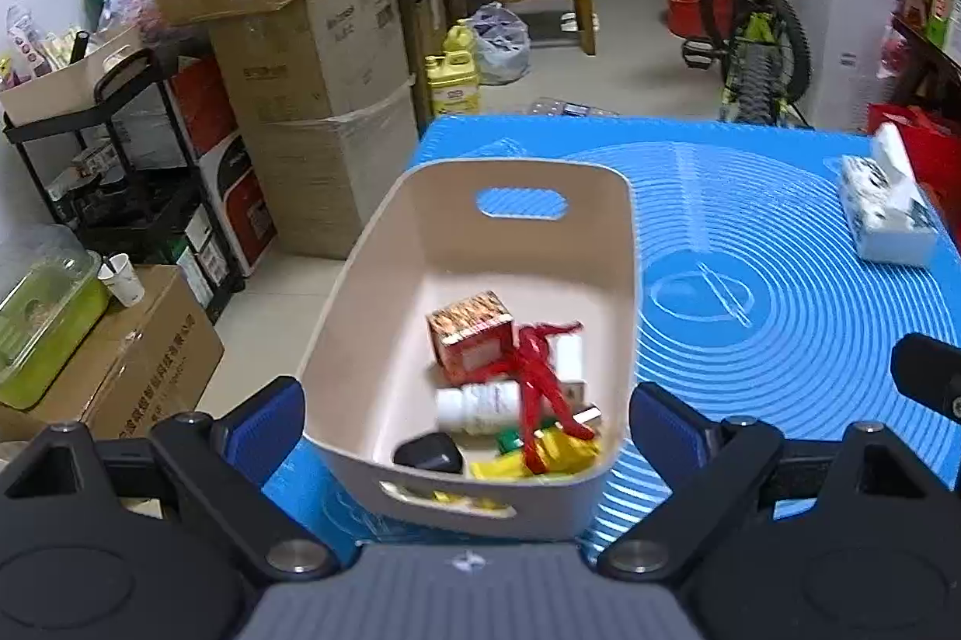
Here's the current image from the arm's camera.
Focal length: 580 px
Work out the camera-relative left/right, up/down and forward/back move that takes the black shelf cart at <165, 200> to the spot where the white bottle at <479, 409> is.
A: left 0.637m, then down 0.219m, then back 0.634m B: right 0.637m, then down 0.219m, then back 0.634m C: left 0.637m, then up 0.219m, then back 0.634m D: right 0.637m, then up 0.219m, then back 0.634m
B: right 0.637m, then down 0.219m, then back 0.634m
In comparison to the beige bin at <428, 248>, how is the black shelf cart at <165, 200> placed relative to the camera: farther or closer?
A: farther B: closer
A: farther
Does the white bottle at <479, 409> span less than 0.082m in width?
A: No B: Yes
B: Yes
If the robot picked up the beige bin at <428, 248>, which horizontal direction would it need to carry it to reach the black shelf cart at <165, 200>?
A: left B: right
A: left
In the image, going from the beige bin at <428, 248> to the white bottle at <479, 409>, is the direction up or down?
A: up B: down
B: down
